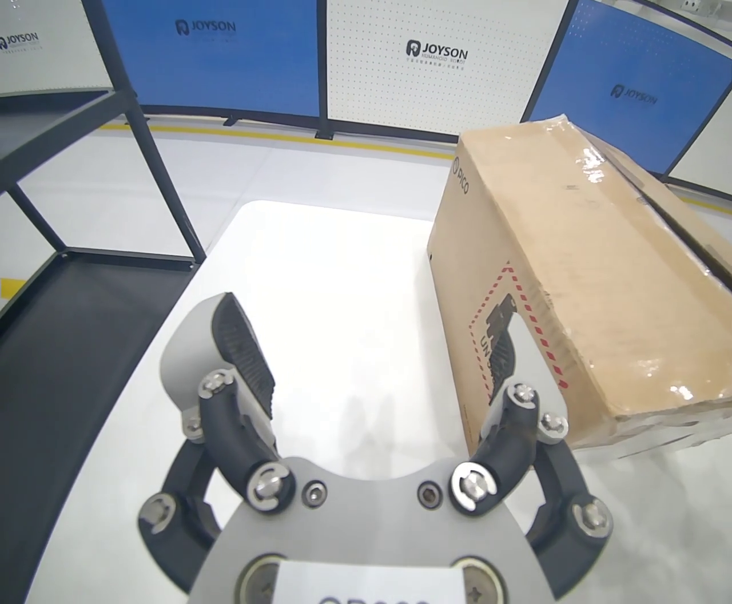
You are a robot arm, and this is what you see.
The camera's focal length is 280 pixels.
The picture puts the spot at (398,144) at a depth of 218 centimetres.
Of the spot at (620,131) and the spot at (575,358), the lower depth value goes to the spot at (575,358).
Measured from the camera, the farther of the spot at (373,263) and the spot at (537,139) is the spot at (373,263).
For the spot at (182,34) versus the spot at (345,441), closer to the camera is the spot at (345,441).
